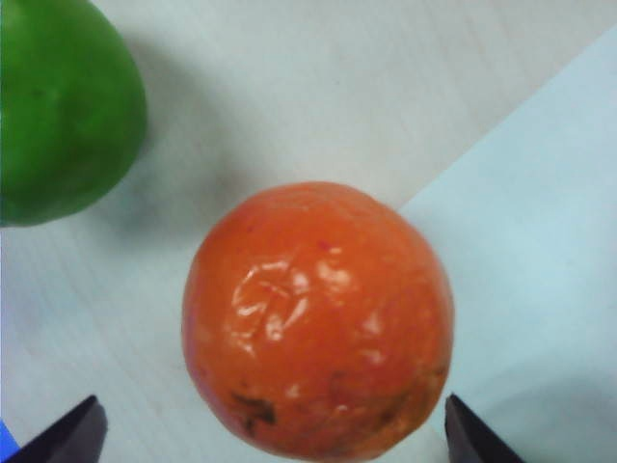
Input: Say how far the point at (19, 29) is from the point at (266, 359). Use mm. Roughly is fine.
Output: 101
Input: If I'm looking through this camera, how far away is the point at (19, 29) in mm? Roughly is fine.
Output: 107
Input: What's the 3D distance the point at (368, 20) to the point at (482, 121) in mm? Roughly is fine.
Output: 55
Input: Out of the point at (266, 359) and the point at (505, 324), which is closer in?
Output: point at (266, 359)
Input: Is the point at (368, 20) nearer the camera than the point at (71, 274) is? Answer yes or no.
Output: yes
